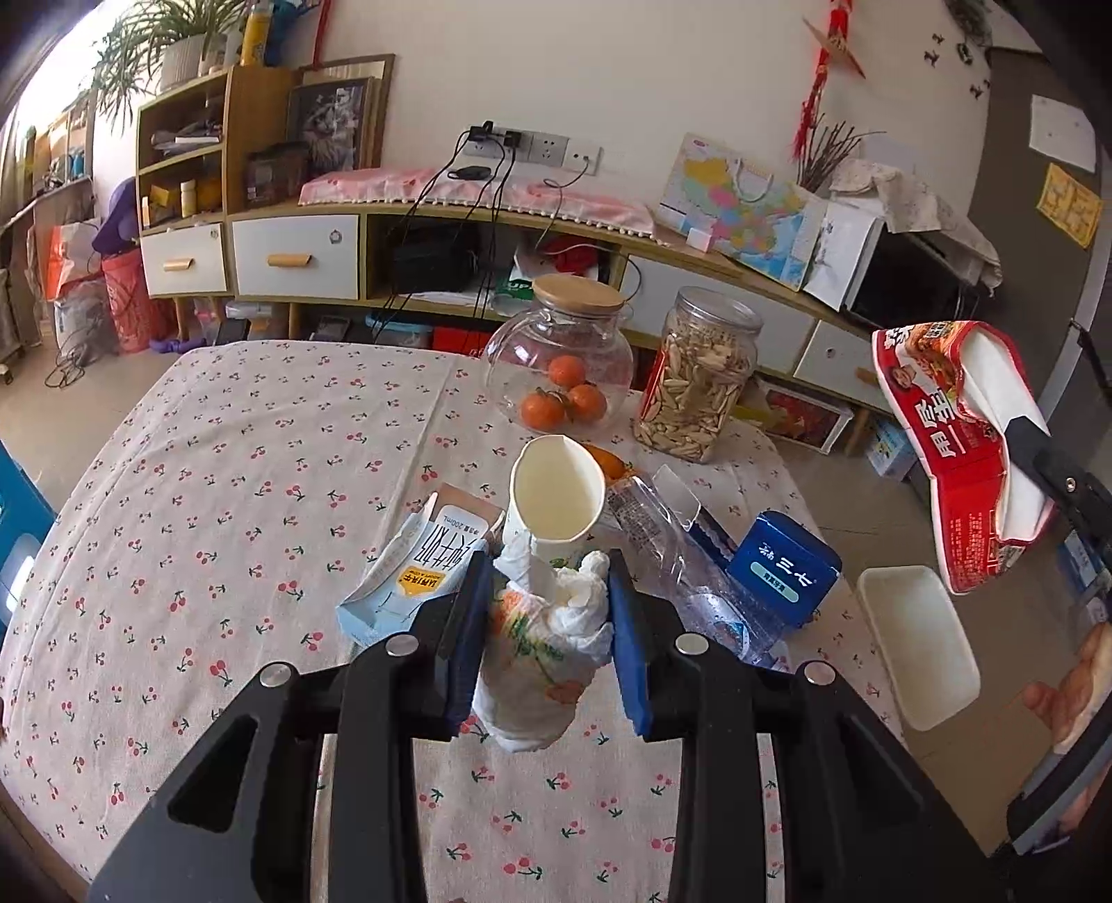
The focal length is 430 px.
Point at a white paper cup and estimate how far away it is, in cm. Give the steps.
Pixel: (557, 487)
Edges: (510, 482), (598, 517)
Size in the image = √((598 − 510)² + (517 − 482)²) = 95 px
Physical size ≈ 5.2 cm
Distance = focal length × physical size ÷ size in the image = 430 × 5.2 ÷ 95 = 23.5 cm
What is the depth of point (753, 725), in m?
0.053
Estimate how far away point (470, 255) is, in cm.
87.5
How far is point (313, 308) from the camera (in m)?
0.904
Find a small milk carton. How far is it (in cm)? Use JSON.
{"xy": [422, 565], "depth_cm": 24.3}
